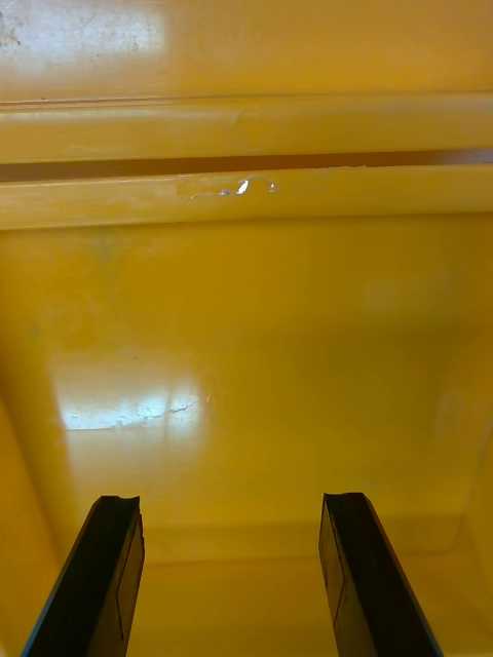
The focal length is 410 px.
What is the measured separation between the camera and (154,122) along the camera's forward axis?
0.119 meters

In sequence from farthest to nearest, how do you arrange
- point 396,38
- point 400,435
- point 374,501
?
point 374,501 > point 400,435 > point 396,38

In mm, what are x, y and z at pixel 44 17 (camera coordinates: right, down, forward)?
(-77, -120, 160)

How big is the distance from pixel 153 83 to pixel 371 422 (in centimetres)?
21.8

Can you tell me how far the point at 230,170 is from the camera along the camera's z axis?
4.95 inches

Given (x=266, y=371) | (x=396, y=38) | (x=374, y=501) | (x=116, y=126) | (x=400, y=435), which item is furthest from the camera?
(x=374, y=501)

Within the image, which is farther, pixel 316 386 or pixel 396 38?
pixel 316 386

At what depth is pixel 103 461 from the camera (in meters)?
0.261

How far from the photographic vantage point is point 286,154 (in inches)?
4.84

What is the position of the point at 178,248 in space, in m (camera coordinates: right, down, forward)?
(-0.029, -0.035, 0.201)

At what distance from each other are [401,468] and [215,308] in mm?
169

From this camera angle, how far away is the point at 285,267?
20.6 centimetres

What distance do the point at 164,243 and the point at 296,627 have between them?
267 millimetres

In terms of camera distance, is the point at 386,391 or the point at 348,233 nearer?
the point at 348,233

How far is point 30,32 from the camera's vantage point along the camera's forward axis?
16.1cm

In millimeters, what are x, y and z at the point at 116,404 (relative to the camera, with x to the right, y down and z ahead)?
(-72, 52, 241)

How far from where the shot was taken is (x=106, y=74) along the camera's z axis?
168 millimetres

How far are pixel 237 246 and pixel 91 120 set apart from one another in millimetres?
97

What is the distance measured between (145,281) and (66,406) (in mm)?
96

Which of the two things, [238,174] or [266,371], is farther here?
[266,371]

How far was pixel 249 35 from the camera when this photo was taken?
0.163 meters

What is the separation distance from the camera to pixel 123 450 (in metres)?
0.256
